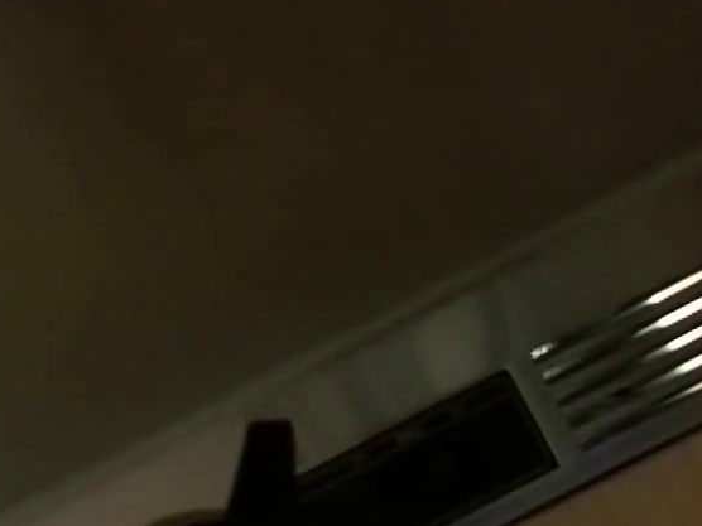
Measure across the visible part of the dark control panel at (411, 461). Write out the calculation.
Real span ≈ 3.1 cm
Edge pixels: (393, 425), (445, 525)
Span in the image = √((445 − 393)² + (525 − 425)²) = 113 px
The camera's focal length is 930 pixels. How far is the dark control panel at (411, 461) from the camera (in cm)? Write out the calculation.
Distance = focal length × real span / span in the image = 930 × 3.1 / 113 = 25.5 cm
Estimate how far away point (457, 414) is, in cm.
25.6
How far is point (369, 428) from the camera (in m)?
0.258
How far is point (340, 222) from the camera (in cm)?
23.1
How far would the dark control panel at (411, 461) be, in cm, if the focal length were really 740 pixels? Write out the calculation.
Distance = focal length × real span / span in the image = 740 × 3.1 / 113 = 20.3 cm
